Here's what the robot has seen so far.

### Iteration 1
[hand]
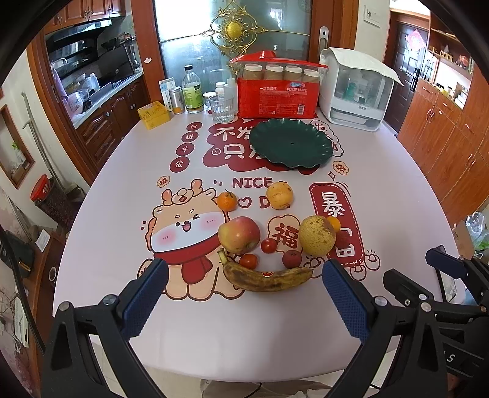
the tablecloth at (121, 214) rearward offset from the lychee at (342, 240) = 5.1 centimeters
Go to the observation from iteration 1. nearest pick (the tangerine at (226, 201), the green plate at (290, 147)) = the tangerine

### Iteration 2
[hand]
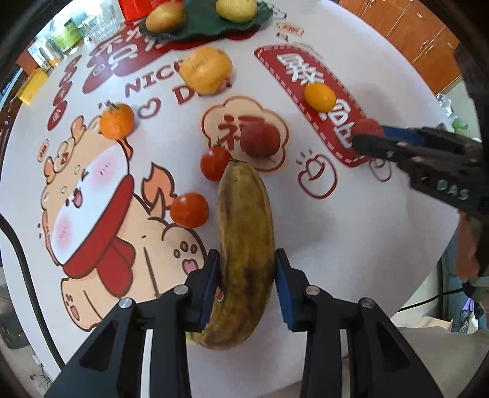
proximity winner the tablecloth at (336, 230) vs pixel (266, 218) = pixel (266, 218)
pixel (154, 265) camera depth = 14.5 centimeters

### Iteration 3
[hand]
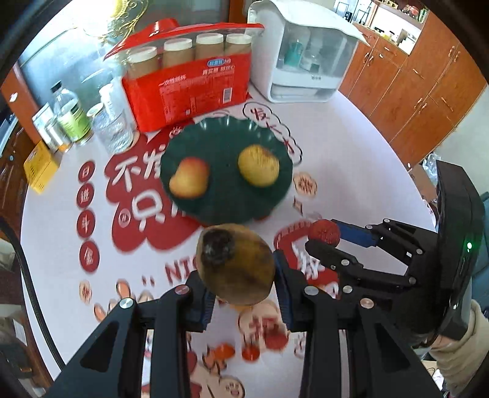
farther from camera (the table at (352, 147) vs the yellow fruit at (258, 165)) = the table

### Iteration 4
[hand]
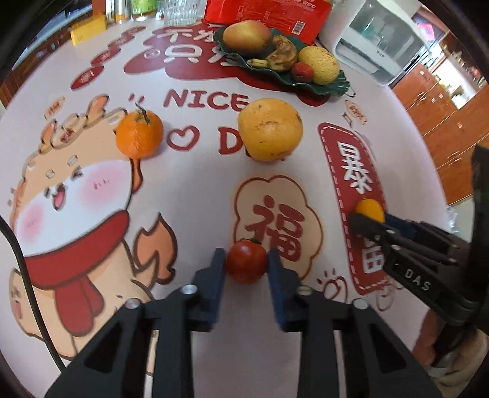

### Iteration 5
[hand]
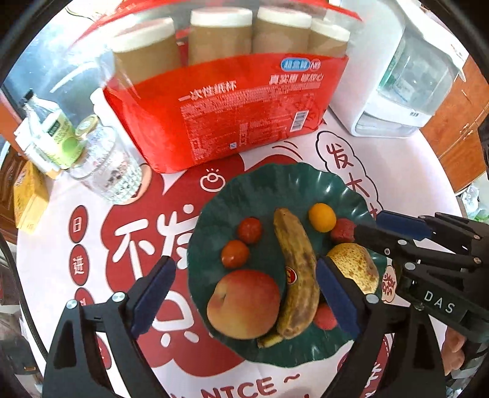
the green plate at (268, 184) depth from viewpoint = 22.5 centimeters
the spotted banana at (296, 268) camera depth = 17.1 centimeters
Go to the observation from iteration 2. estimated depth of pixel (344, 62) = 20.5 centimeters

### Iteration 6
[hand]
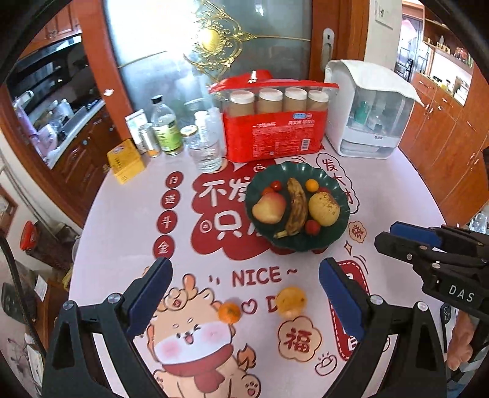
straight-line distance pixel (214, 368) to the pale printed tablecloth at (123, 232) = 37.8 centimeters
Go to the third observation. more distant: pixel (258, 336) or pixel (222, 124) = pixel (222, 124)
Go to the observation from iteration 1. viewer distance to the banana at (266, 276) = 26.9 centimeters
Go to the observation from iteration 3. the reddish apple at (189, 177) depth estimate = 26.4 centimeters
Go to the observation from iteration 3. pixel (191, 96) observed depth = 33.6 centimeters
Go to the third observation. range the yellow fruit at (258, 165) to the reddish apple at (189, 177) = 10.7 centimeters
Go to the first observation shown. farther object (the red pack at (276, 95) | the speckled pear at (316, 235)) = the red pack
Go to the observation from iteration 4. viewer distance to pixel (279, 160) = 16.9 centimeters
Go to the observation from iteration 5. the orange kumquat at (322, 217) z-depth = 20.0 centimeters
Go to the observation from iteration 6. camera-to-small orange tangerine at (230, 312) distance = 27.1 centimeters
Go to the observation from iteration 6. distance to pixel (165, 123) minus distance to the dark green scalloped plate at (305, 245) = 12.2 centimeters
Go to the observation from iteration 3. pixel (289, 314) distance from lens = 6.7 centimeters
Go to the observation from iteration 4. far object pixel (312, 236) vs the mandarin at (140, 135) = pixel (312, 236)
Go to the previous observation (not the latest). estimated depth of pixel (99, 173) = 16.5 centimeters
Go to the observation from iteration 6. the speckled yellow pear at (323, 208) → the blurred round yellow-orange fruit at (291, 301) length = 18.7 centimeters
